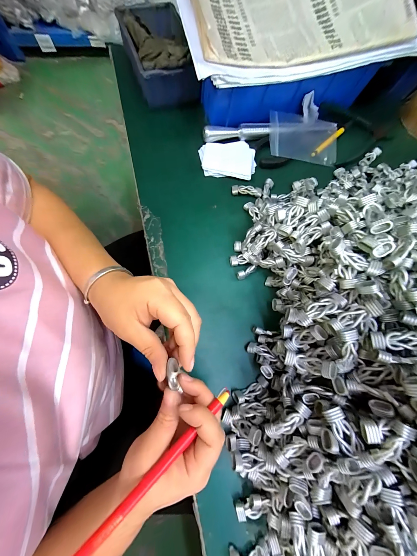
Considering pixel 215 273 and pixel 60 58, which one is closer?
pixel 215 273

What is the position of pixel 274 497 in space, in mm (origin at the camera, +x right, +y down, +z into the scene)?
(64, 211, 196)

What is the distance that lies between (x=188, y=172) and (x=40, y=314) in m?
0.274

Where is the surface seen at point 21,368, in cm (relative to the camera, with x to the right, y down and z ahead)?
(-16.1, 7.7, 17.6)

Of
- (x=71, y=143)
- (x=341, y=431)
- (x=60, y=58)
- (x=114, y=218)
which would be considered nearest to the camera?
(x=341, y=431)

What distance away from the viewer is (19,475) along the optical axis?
154 mm

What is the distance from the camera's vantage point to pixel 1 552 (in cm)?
13.3

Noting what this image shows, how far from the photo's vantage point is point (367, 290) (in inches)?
6.87

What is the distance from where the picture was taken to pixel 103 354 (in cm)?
25.0

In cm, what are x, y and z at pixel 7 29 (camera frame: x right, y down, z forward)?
(-133.5, -165.1, 136.2)

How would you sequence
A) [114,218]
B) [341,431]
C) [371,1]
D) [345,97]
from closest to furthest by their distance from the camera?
1. [341,431]
2. [371,1]
3. [345,97]
4. [114,218]

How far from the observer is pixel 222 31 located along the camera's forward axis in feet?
0.877

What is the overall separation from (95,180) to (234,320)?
1237 mm

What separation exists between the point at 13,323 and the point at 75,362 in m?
0.067

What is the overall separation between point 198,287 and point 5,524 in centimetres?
24.1

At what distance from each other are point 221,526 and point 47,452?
19.1 centimetres

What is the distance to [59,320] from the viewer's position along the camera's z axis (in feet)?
0.638

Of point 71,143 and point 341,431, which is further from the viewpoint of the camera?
point 71,143

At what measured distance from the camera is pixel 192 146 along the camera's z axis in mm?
335

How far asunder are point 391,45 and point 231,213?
28.0cm

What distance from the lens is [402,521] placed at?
5.79 inches

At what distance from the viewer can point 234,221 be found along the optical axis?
1.000 feet

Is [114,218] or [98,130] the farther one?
[98,130]
